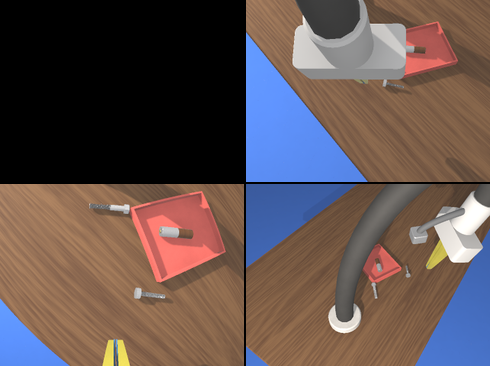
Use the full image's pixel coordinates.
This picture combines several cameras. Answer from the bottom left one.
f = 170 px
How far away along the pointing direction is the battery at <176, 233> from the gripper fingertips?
About 104 mm.
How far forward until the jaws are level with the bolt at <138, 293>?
About 81 mm.
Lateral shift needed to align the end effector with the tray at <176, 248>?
Right by 89 mm.
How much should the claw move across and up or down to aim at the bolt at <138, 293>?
Right by 31 mm; up by 18 mm.
